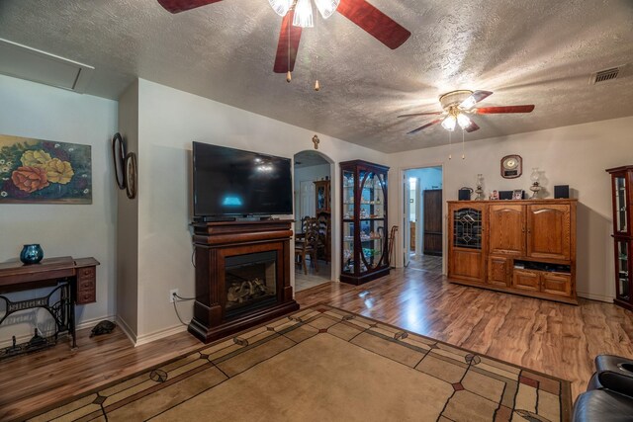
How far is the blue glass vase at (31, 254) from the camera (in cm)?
235.9
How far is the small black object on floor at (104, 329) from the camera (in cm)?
275.4
